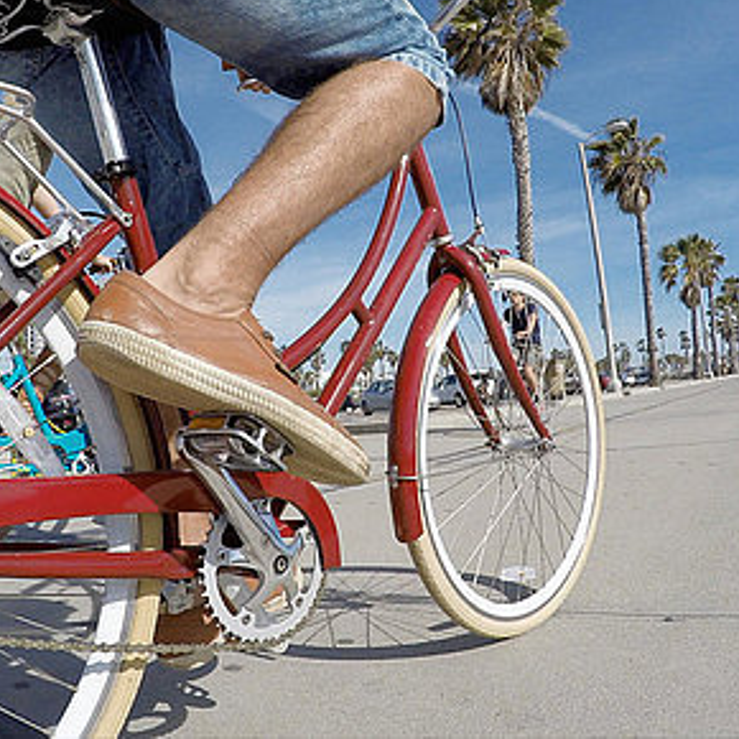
Q: Report the longest visible dimension of the tan leather shoe seen at column 212, row 373. (Unit: meters)
A: Roughly 0.28 meters.
Q: how wide is the tan leather shoe seen at column 212, row 373, more than 0.055 meters?
A: Yes.
Q: Report the longest visible dimension of the bicycle tire seen at column 508, row 470. (Unit: meters)
A: Approximately 0.67 meters.
